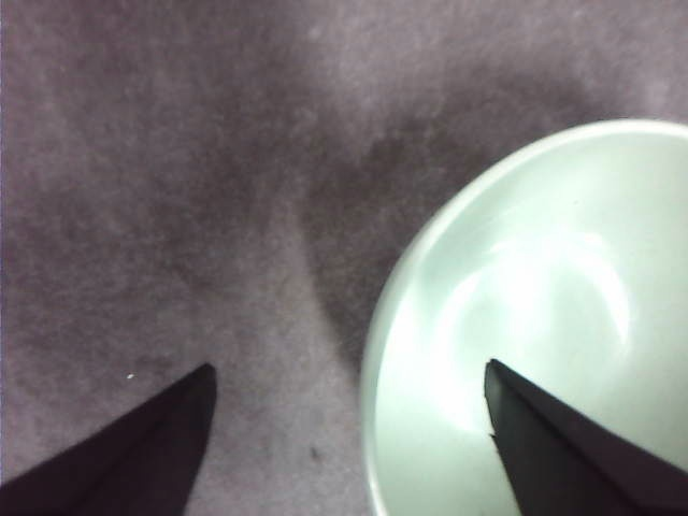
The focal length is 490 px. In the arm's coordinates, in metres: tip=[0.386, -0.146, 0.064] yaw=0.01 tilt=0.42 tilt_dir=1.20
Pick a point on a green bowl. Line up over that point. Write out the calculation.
Green bowl: pixel (548, 271)
Spot straight below the gripper: (355, 376)
Offset right in the picture ~ 0.069 m
Offset up in the picture ~ 0.026 m
Picture right, in the arm's axes = (cos(yaw), sin(yaw)) = (cos(0.01), sin(0.01)) = (1.000, 0.010)
Picture up, in the arm's axes = (-sin(yaw), cos(yaw)) = (-0.010, 1.000)
Move = offset right * picture right + offset up * picture up = 0.069 * (1.000, 0.010) + 0.026 * (-0.010, 1.000) = (0.069, 0.027) m
Goal = tip + move = (0.386, -0.146) + (0.069, 0.027) = (0.455, -0.119) m
Distance to move = sqrt(0.069**2 + 0.027**2) = 0.074 m
Lined up before moving (within 0.02 m)? 0.074 >= 0.02, so no
